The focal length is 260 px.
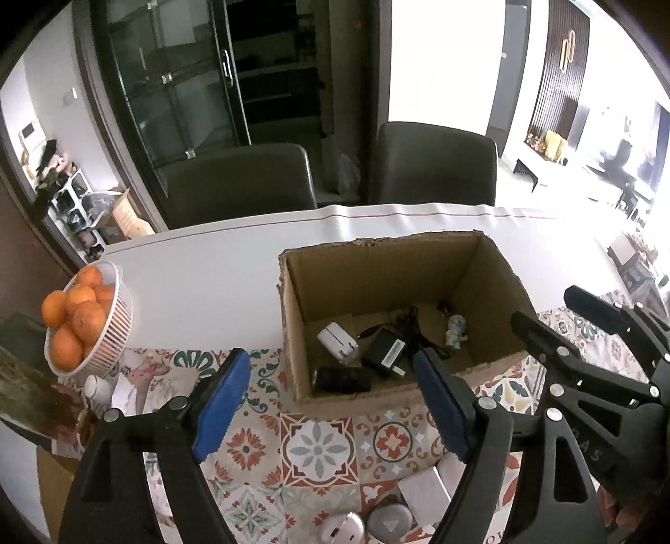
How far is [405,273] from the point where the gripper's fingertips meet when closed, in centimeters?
19.3

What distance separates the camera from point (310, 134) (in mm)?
2315

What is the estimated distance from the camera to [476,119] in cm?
102.6

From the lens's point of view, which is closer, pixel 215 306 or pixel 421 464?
pixel 421 464

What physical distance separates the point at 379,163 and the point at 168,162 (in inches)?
52.46

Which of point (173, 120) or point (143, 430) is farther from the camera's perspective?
point (173, 120)

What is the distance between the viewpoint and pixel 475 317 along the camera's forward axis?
0.301 meters

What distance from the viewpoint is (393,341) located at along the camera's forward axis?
12.12 inches

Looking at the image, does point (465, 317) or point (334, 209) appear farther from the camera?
point (334, 209)

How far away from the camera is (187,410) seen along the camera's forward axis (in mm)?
71

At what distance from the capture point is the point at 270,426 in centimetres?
28.5

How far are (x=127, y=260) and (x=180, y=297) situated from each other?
9.65 inches

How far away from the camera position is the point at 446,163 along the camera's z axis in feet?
2.001

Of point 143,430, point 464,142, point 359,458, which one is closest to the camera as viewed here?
point 143,430

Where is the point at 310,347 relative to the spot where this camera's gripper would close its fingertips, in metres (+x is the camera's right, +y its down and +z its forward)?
(-0.028, 0.048, 0.204)

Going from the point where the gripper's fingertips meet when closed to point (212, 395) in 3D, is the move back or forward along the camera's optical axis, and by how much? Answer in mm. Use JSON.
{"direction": "back", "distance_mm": 49}

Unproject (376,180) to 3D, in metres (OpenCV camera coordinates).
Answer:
(0.124, -0.288, 0.665)

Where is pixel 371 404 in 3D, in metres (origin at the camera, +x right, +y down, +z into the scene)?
(0.033, 0.100, 0.196)

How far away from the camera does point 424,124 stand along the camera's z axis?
0.574 meters

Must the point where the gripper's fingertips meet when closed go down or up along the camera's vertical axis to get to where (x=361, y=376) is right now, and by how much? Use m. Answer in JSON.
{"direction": "down", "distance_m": 0.071}

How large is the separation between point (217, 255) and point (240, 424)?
31.3cm

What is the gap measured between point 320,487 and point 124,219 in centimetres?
172.8

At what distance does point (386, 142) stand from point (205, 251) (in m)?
0.519

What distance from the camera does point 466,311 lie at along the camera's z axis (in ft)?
1.056

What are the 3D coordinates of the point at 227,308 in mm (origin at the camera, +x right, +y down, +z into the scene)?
(-169, 38, 391)

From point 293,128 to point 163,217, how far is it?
69.61 inches

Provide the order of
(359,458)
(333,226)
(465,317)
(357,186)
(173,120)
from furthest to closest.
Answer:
1. (357,186)
2. (173,120)
3. (333,226)
4. (465,317)
5. (359,458)
